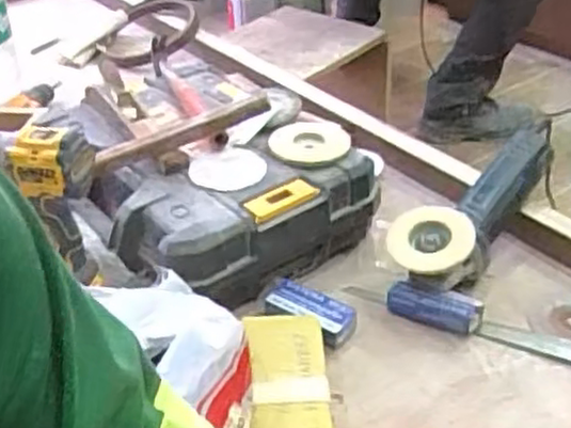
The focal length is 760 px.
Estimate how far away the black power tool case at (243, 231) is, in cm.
94.3
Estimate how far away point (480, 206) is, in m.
0.913
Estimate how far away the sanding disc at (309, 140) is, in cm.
98.4
